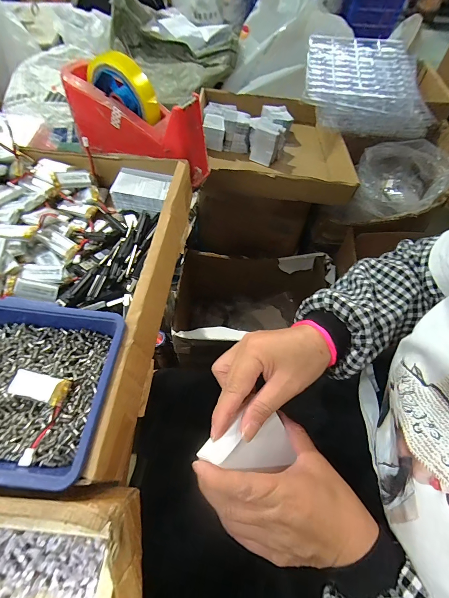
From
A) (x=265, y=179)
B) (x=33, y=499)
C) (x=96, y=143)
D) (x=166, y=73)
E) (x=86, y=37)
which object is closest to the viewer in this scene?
(x=33, y=499)

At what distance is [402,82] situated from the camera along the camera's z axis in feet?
2.190

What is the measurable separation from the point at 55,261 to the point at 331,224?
2.191ft

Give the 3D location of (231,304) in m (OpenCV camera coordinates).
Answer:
(0.026, 0.020, 1.027)

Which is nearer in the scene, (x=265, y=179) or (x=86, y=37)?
(x=265, y=179)

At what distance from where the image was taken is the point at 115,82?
13.88 inches

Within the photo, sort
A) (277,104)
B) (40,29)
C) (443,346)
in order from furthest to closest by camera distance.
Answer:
(40,29), (277,104), (443,346)

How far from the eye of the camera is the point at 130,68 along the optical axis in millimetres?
326

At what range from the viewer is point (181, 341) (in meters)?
0.707

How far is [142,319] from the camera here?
24.5 cm

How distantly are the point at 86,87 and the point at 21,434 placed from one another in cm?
39.3

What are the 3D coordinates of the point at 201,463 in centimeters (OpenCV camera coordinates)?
(-1.8, 12.9, 22.1)

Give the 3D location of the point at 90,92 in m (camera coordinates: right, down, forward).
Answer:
(-0.167, -0.258, 0.354)

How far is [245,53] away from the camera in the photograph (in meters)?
1.161

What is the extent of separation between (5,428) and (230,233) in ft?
2.400

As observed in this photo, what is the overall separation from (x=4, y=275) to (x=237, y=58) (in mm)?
1271

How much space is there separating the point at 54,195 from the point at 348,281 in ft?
1.163

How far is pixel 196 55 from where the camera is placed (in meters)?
1.114

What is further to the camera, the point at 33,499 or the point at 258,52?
the point at 258,52

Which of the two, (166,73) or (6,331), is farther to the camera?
(166,73)

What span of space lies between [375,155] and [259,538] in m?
0.812

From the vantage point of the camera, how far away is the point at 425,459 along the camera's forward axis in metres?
0.201

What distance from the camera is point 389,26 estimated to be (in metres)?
1.961
